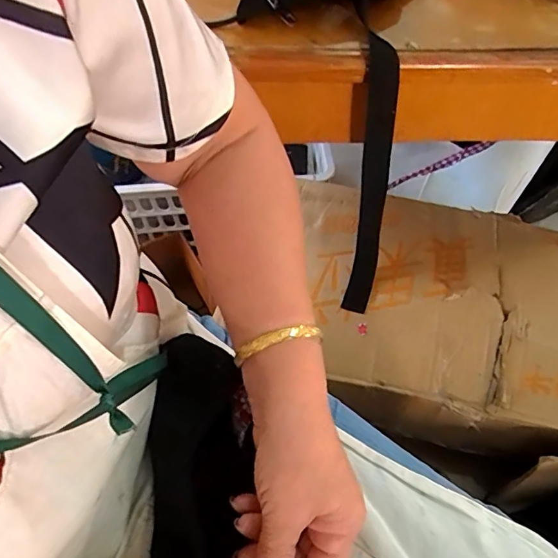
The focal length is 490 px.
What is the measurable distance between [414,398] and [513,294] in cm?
18.4

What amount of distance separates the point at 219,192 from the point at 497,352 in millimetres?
412

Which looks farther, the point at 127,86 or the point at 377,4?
the point at 377,4

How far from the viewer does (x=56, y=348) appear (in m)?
0.205

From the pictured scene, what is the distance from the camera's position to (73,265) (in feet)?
0.726

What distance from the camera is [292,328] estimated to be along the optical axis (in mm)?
308

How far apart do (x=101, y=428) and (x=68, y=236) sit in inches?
4.91

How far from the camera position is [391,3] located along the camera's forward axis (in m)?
0.476

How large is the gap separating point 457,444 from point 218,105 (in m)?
0.556

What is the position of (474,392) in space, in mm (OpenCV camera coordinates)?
(236, 136, 558)

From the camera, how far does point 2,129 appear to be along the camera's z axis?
18.0cm

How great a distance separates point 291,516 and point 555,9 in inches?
20.90

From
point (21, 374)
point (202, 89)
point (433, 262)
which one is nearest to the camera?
point (21, 374)

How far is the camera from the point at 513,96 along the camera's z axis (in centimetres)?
48.0

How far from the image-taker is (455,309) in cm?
59.2

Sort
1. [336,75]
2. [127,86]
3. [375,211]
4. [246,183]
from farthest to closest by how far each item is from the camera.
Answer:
[375,211], [336,75], [246,183], [127,86]

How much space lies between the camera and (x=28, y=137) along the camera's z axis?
0.184 metres

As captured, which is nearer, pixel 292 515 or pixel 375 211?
pixel 292 515

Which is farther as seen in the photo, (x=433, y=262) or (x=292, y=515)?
(x=433, y=262)

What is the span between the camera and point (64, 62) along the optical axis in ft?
0.654

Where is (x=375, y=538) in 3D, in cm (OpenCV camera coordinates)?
(7.0, 18.4, 33.5)

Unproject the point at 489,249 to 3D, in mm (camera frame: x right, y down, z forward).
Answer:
(287, -40, 634)

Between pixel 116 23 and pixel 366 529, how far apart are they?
0.339 m
